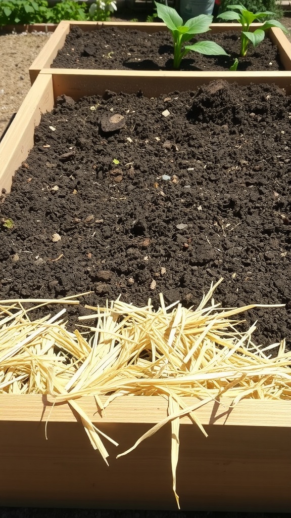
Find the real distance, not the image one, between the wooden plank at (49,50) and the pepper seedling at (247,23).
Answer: Straight line: 0.95 m.
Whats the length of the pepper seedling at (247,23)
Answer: My estimate is 0.34 m.
